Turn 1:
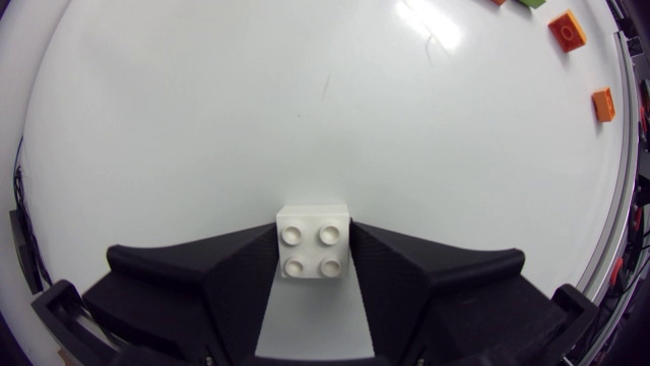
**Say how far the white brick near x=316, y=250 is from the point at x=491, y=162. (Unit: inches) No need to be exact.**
My estimate is 4 inches.

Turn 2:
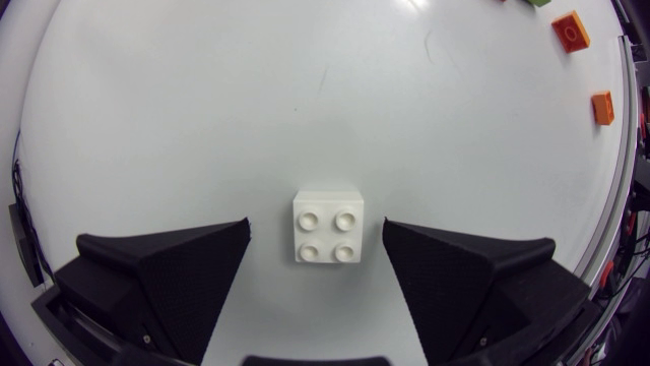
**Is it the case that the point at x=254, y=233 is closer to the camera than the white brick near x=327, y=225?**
no

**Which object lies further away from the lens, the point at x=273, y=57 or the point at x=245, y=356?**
The point at x=245, y=356 is further away.

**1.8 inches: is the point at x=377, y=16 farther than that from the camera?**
yes

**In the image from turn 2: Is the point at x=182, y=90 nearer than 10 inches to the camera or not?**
yes

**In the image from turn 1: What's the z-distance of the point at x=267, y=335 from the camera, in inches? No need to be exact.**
Somewhere near 5 inches.

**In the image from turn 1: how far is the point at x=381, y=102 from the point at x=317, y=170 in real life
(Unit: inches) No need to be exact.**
It's about 2 inches.

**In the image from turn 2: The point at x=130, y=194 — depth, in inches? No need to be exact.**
Its depth is about 5 inches.

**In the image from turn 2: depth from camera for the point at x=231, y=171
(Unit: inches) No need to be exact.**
5 inches from the camera.

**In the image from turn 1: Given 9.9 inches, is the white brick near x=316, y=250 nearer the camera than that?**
yes

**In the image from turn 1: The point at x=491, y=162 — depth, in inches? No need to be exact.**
4 inches.

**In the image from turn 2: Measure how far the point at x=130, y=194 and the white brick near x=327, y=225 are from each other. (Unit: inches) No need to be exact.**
6 inches

